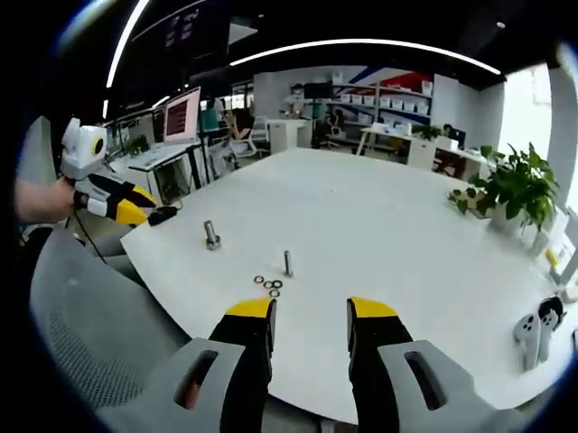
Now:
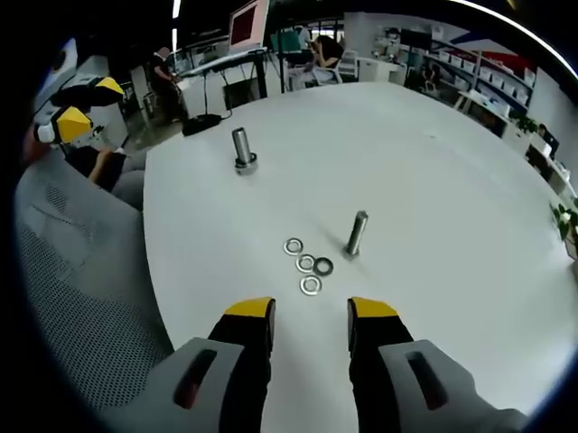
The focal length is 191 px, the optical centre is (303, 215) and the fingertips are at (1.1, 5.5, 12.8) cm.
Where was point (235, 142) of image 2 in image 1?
[206, 231]
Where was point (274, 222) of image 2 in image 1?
[241, 270]
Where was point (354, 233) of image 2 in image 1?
[286, 263]
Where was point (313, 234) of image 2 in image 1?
[267, 270]
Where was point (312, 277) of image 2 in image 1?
[273, 290]
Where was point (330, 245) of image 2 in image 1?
[276, 273]
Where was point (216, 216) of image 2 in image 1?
[207, 276]
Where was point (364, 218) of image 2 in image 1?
[288, 253]
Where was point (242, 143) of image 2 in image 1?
[210, 231]
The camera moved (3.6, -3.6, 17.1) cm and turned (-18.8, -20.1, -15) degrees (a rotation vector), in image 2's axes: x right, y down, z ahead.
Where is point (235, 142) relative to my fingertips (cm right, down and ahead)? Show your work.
In image 1: (206, 231)
Lens distortion: too large to triangulate
Depth by eye ≈ 23.3 cm
Right of the camera ≈ -9.3 cm
Down from the camera ≈ -10.0 cm
From the fingertips = (right, down, depth) − fingertips = (-9.3, -10.0, 23.3) − (1.1, 5.5, 12.8) = (-10.4, -15.5, 10.5) cm
If I closed now, would that point be between the fingertips? no
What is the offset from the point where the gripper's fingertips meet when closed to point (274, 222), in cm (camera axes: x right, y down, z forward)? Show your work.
In image 1: (241, 270)
Lens distortion: too large to triangulate
Depth by eye ≈ 20.9 cm
Right of the camera = (x − centre x) × depth ÷ focal length = (274 − 303) × 20.9 ÷ 191 = -3.2 cm
Down from the camera = (y − centre y) × depth ÷ focal length = (222 − 215) × 20.9 ÷ 191 = 0.8 cm
From the fingertips = (right, down, depth) − fingertips = (-3.2, 0.8, 20.9) − (1.1, 5.5, 12.8) = (-4.3, -4.7, 8.1) cm
If I closed now, would that point be between the fingertips? no
